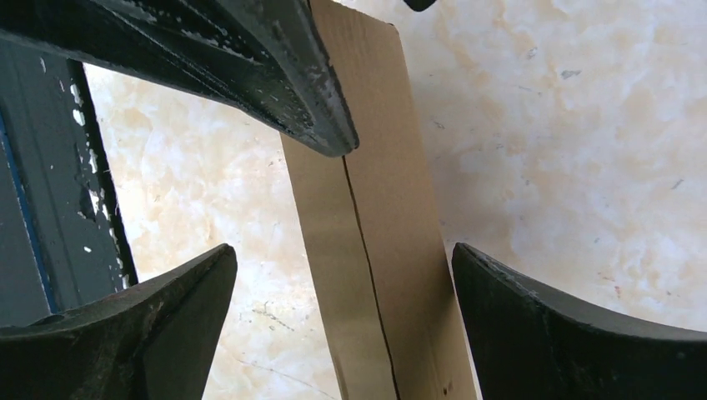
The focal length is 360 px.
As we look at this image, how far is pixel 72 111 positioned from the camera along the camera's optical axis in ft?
0.83

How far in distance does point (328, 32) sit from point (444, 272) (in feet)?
0.32

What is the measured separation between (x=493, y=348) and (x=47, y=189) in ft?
1.02

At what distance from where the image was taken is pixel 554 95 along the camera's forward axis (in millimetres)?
214

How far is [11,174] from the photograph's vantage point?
0.26 m

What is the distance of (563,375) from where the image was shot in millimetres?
73

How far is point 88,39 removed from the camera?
0.07 metres

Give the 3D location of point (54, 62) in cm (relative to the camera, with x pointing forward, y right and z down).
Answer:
(24.9, -20.9, -9.8)

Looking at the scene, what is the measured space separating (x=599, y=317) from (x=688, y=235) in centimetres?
20.1

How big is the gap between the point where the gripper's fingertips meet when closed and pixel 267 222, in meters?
0.11

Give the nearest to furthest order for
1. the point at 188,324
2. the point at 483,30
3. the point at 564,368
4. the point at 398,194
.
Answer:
the point at 564,368 → the point at 188,324 → the point at 398,194 → the point at 483,30

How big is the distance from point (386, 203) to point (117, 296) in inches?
3.09

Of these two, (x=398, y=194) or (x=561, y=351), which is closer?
(x=561, y=351)

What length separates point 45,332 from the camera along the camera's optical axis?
62mm

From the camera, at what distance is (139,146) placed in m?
0.25

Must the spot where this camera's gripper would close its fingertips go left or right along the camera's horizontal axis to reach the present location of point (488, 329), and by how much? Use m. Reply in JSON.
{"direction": "right", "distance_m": 0.046}

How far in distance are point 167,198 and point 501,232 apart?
22.7 cm

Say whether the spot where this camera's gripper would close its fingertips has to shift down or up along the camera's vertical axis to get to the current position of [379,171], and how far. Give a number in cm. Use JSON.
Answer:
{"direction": "up", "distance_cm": 3.1}

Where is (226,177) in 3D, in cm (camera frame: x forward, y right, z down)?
(24.5, -8.7, -1.7)

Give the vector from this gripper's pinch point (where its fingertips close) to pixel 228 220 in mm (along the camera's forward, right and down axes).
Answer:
(99, -82, -8)

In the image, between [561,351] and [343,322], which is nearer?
[561,351]

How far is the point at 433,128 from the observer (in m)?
0.23

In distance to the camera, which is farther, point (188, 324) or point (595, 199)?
point (595, 199)

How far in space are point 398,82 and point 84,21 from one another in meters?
0.10

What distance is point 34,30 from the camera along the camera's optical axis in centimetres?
6.4

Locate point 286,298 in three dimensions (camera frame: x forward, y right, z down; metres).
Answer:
(0.249, -0.047, 0.067)

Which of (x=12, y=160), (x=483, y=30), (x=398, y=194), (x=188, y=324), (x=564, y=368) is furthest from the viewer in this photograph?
(x=12, y=160)
